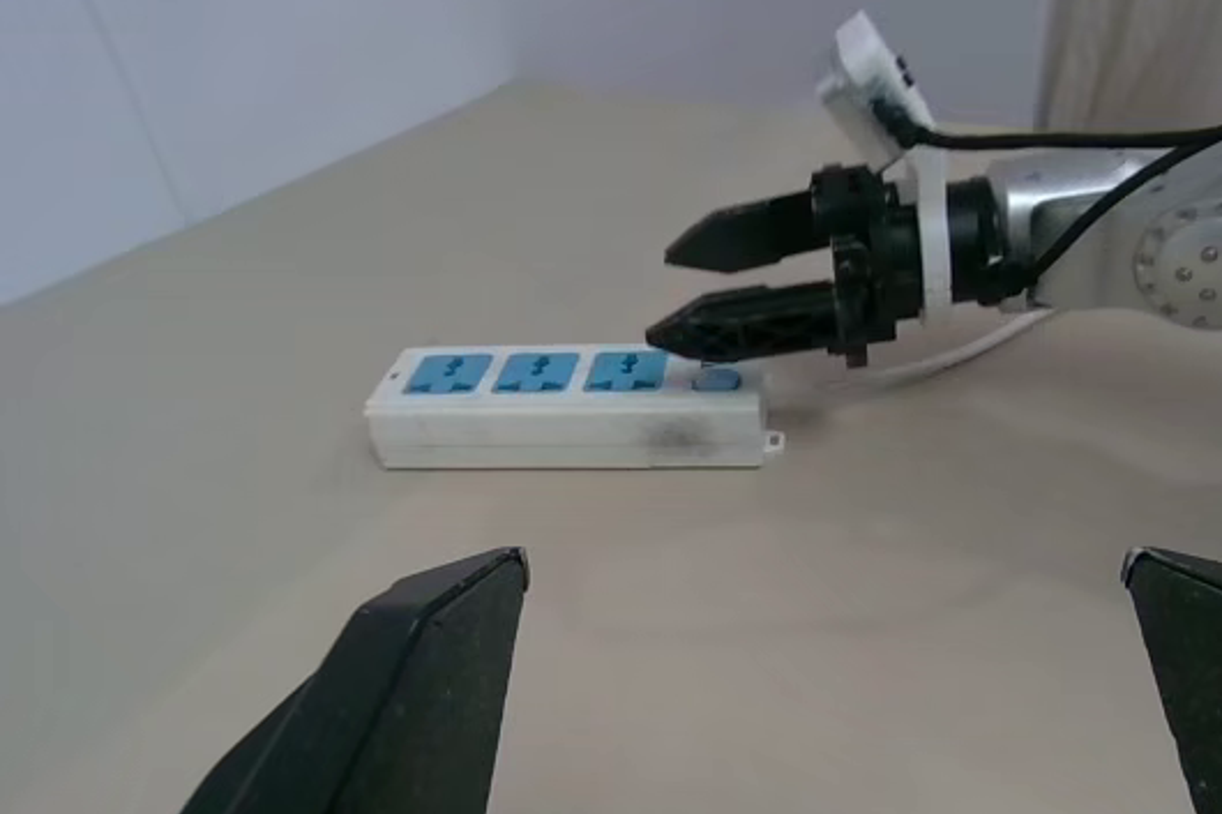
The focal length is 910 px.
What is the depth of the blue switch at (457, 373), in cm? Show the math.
Actual span ~ 3.2 cm
Edge pixels: (416, 373), (485, 373)
Apparent span = 485 - 416 = 69 px
Distance from the camera = focal length * actual span / apparent span = 910 * 3.2 / 69 = 42.2 cm
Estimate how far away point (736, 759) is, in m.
0.280
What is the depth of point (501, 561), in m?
0.099
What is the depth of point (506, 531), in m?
0.373
